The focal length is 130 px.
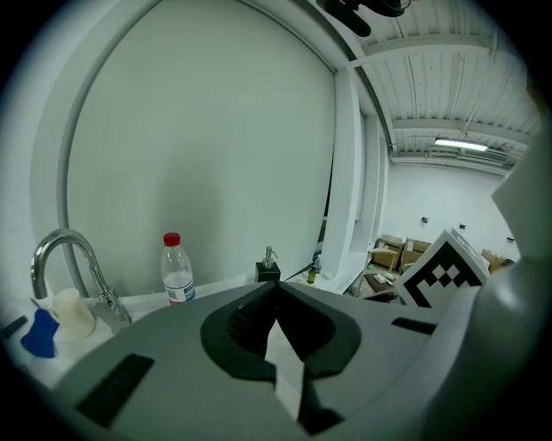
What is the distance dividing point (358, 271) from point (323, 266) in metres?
1.031

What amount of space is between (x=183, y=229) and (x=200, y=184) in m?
0.192

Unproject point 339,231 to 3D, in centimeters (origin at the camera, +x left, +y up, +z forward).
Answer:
(-62.2, -10.9, 119.9)

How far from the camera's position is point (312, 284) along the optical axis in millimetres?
1121

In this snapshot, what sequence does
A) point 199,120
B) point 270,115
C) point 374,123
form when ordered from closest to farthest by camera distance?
point 199,120
point 270,115
point 374,123

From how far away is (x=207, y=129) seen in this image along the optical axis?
1.411ft

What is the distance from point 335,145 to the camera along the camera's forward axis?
1.127 meters

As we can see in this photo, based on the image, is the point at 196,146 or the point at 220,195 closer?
the point at 196,146

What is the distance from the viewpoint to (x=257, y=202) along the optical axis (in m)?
0.682

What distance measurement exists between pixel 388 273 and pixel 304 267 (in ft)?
3.654

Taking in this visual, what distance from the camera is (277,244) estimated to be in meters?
0.870

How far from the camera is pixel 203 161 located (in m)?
0.457

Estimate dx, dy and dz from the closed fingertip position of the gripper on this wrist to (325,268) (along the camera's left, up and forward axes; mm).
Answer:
(-530, -469, 1202)

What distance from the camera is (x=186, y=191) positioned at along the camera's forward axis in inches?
17.28

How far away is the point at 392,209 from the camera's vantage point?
124.74 inches

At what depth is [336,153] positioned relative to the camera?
1128mm

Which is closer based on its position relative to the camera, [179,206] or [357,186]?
[179,206]

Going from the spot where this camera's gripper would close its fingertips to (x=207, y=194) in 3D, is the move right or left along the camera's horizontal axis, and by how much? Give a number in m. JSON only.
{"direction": "left", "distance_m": 0.290}

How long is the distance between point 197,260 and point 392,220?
4729 millimetres

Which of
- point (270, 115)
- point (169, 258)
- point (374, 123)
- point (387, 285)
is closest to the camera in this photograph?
point (169, 258)

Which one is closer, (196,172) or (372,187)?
(196,172)

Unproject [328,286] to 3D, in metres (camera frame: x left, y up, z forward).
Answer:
(-0.498, -0.633, 1.115)

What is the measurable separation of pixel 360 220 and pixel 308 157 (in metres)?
1.657

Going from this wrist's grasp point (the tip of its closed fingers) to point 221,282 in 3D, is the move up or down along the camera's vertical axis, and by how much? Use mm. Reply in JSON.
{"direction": "down", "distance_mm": 155}

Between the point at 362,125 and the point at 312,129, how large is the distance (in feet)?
5.198

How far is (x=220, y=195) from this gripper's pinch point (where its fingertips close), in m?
0.520

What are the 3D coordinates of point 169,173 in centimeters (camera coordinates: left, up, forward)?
(38.6, 17.0, 38.2)
